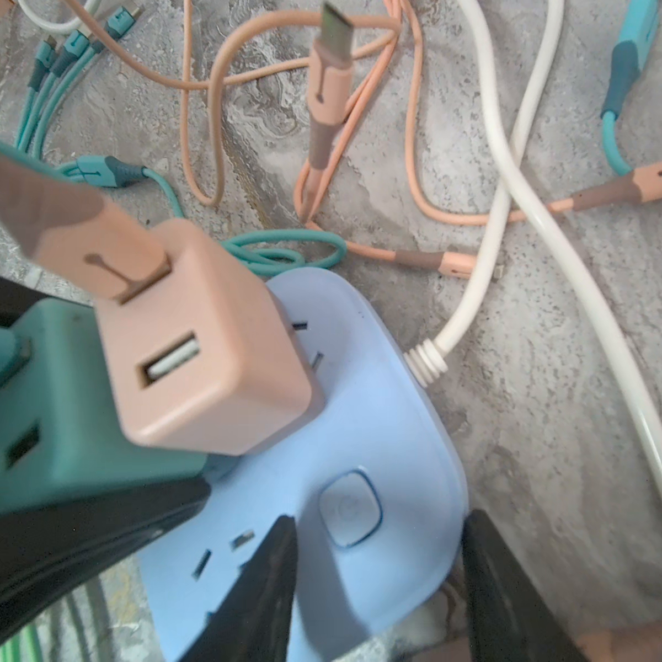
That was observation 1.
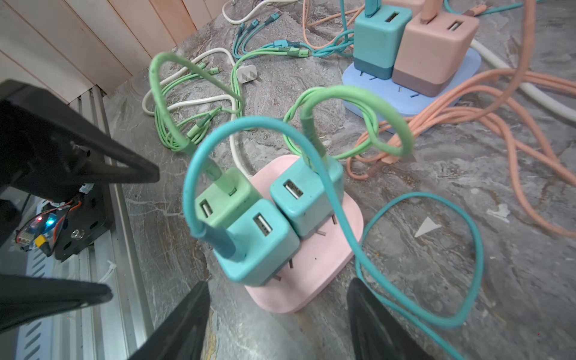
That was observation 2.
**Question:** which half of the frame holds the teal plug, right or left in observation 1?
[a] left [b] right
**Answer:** b

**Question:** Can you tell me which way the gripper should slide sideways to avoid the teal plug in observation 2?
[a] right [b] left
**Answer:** b

